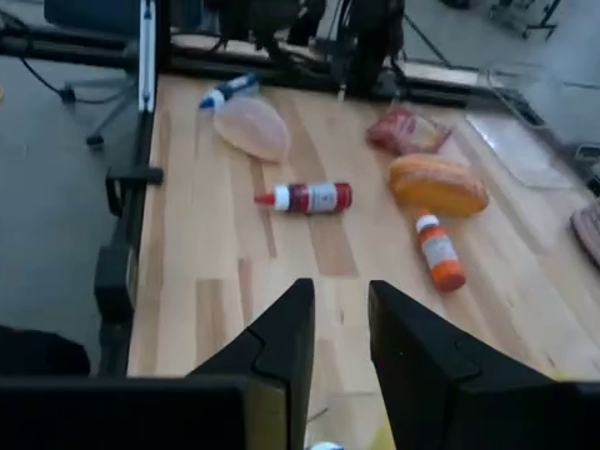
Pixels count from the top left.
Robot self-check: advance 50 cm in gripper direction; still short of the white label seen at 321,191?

no

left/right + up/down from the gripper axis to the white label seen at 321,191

right by 1.0 cm; down by 7.6 cm

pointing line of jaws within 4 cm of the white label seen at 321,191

no

